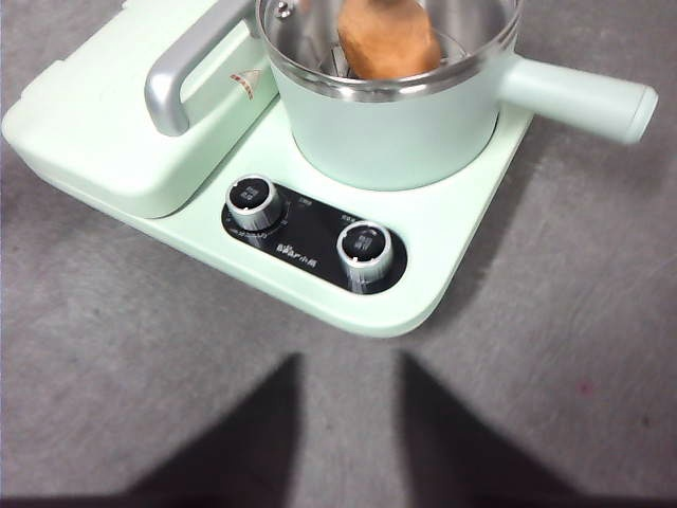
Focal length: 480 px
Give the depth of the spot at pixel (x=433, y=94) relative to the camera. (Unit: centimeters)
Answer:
25.6 centimeters
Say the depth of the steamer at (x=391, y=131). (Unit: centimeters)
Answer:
27.5 centimeters
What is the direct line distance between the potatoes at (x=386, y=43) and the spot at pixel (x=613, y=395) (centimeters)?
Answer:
25.3 centimeters
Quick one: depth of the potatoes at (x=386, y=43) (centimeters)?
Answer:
28.1 centimeters
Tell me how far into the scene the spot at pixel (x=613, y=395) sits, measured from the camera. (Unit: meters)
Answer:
0.295 meters
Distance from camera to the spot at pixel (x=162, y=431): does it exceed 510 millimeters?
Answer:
no
